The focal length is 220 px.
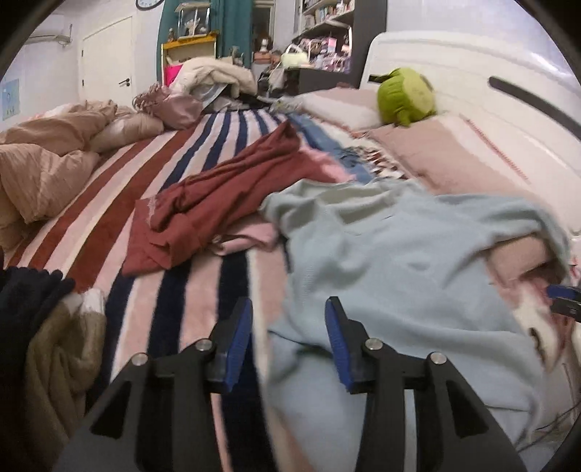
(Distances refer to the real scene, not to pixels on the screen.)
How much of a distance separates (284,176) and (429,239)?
0.212 metres

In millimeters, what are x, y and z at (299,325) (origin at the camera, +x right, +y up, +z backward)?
(7, -58, -155)

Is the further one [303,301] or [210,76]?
[210,76]

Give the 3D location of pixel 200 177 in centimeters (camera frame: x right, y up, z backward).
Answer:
(-12.1, 9.2, -27.5)

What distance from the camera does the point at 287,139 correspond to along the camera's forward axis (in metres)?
0.294

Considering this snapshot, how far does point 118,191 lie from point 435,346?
0.569 metres

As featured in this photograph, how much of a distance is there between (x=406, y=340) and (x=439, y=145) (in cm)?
56.3

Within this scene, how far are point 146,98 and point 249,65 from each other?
2105 mm

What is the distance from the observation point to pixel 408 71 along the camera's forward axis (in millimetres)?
560

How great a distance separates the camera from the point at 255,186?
260 millimetres

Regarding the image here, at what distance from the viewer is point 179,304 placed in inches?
7.61

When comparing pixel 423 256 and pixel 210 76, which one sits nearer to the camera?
pixel 423 256

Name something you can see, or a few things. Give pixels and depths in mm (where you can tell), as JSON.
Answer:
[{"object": "white headboard", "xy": [472, 72]}, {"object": "dark red garment", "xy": [218, 195], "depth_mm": 249}, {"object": "beige duvet", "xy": [47, 159]}, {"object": "pink pillow", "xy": [523, 254]}, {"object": "green plush toy", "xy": [406, 96], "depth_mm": 529}, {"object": "light blue knit garment", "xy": [392, 275], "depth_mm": 208}]

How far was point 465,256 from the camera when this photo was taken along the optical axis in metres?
0.222

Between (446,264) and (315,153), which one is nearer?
(446,264)

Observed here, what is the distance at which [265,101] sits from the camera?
1.014m

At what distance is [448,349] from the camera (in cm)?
14.1

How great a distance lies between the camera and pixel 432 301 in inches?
7.06
